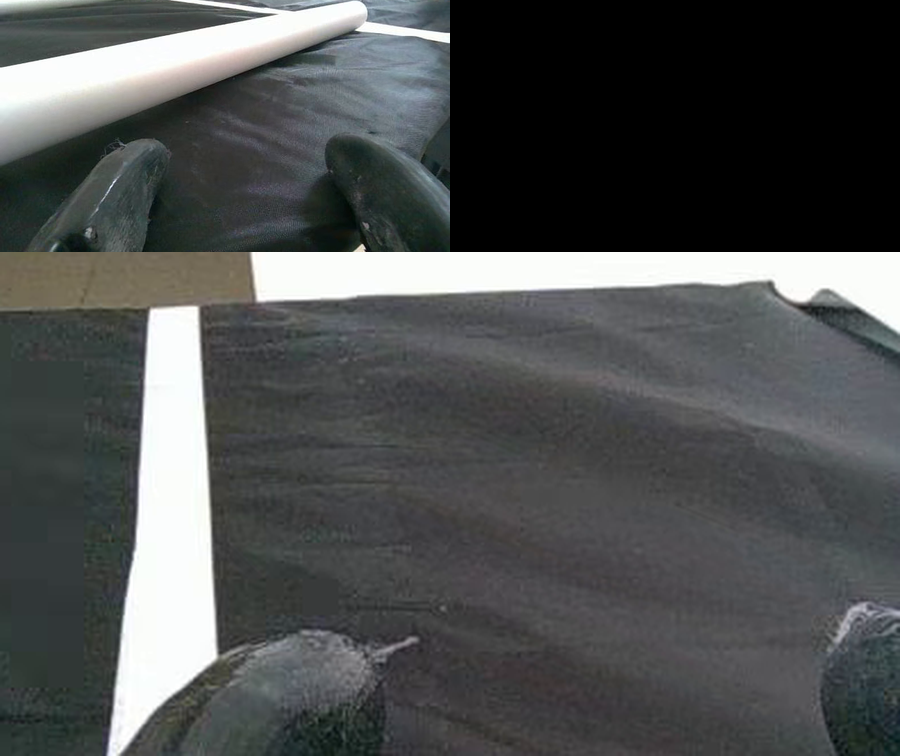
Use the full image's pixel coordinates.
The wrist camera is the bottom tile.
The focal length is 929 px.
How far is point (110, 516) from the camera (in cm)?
32.4
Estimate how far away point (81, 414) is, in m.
0.378
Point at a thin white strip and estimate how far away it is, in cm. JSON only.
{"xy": [167, 526], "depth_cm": 32.2}
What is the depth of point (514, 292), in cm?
51.6
